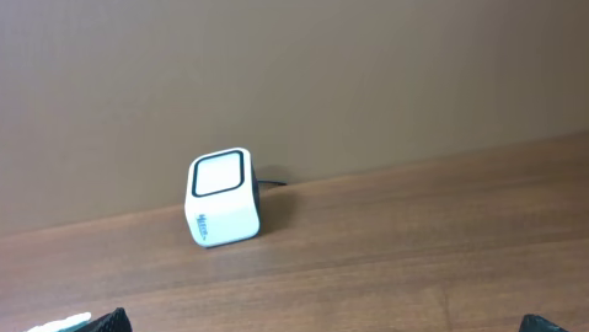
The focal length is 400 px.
The camera sees the surface at 365,321 at a depth of 13.3 in.
The depth at the surface at 512,175 is 19.9 in.
In camera coordinates, the surface at 154,247 has a depth of 22.2 in.
Out of the surface at 166,271 and the surface at 421,130, closest to the camera is the surface at 166,271.
The surface at 365,321 lies at a distance from the surface at 421,130 of about 13.6 in.
The depth at the surface at 43,245 is 26.1 in.
The distance from the surface at 43,245 to the surface at 379,272 is 22.0 in.
The estimated depth of the surface at 379,272 from the camera is 15.5 in.
